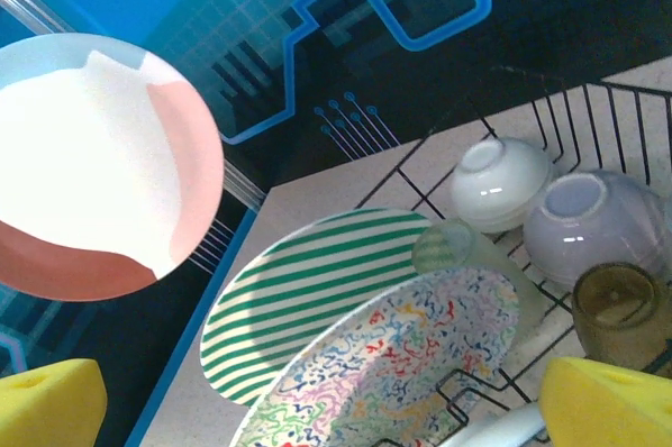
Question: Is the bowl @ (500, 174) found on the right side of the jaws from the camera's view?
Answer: Yep

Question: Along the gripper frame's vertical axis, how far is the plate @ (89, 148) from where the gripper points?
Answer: For the arm to point straight at the plate @ (89, 148), its up/down shift in the end effector's frame is 2.1 inches down.

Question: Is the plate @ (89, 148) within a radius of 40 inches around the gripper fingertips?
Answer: Yep

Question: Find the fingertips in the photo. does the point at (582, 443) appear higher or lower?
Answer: The point at (582, 443) is lower in the photo.

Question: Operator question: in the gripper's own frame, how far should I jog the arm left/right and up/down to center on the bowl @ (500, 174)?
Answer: The in-plane displacement from the gripper axis to the bowl @ (500, 174) amounts to 7.4 inches to the right and 3.4 inches down.

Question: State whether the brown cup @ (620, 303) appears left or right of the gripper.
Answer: Easy: right.

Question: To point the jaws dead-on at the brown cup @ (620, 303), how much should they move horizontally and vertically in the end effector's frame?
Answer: It's 7.6 inches to the right and 3.9 inches down in the gripper's frame.

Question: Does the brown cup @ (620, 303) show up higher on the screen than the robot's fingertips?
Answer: Yep.

